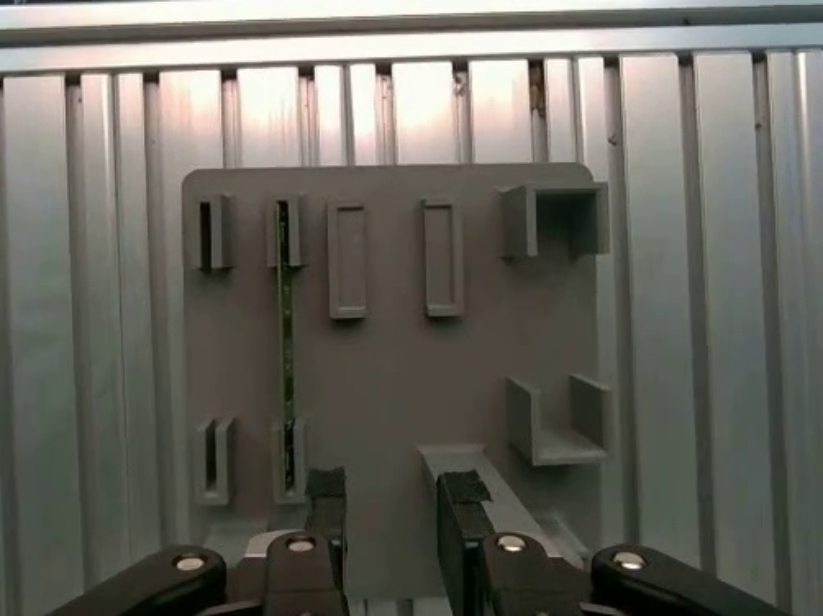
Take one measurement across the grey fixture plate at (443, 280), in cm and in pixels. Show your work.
Physical size ≈ 21.6 cm
Opposite edges: (394, 168), (402, 597)
Size in the image = √((402 − 394)² + (597 − 168)²) = 429 px
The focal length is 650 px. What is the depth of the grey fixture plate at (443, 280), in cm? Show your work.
Depth = focal length × physical size / size in the image = 650 × 21.6 / 429 = 32.7 cm
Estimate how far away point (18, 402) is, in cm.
32.5
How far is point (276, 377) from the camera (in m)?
0.322
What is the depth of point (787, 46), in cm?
33.9
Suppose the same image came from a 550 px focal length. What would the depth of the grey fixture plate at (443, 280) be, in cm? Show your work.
Depth = focal length × physical size / size in the image = 550 × 21.6 / 429 = 27.7 cm
